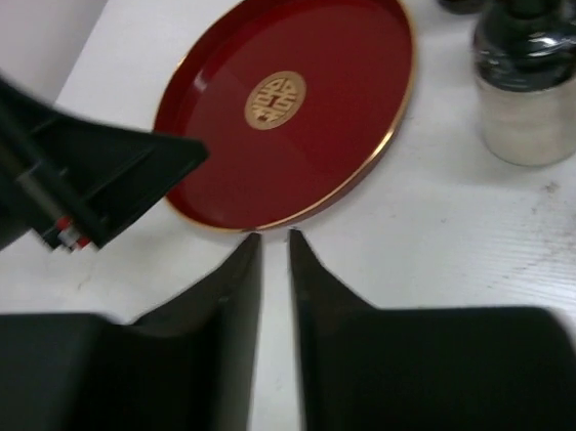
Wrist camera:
How far apart are the fingertips and the bottle @ x=538, y=42? (in millimeters) Answer in a sentence.
From the fingertips, the distance to the bottle @ x=538, y=42 comes to 158 millimeters.
